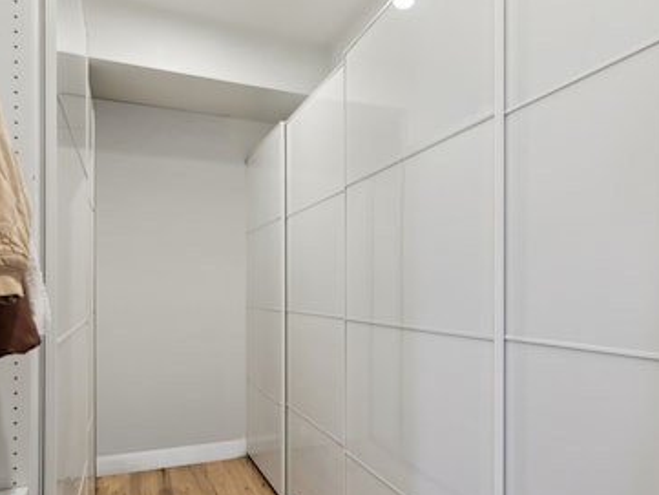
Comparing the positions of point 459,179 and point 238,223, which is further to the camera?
point 238,223

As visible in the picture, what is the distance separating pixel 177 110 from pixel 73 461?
2.69m

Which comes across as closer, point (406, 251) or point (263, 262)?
point (406, 251)

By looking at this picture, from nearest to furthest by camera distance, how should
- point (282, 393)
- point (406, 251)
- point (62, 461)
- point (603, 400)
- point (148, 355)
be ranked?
1. point (603, 400)
2. point (62, 461)
3. point (406, 251)
4. point (282, 393)
5. point (148, 355)

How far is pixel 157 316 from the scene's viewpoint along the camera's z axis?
361 cm

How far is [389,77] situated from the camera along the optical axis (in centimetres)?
180

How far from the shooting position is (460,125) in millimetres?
1400

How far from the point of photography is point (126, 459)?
3408 mm

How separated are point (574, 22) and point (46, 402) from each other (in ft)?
4.28

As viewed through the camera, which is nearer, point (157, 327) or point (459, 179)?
point (459, 179)

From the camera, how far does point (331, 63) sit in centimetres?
341

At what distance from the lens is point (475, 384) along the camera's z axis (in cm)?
128

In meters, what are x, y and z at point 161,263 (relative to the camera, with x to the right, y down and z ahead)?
(-1.13, 0.13, 3.64)

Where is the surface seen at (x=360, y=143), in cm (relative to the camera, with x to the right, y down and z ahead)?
(12, -38, 201)

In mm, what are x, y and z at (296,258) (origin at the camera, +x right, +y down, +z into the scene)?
(-166, 66, 2770)

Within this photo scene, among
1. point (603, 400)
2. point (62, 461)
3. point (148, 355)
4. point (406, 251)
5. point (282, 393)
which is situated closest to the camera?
point (603, 400)

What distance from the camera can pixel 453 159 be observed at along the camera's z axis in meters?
1.43

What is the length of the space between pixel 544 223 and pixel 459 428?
0.59 meters

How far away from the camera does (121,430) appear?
343cm

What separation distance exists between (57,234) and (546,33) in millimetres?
1139

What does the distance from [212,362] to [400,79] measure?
2611mm

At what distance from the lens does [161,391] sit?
3.55 meters

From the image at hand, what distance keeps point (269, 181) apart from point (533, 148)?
2.24 metres
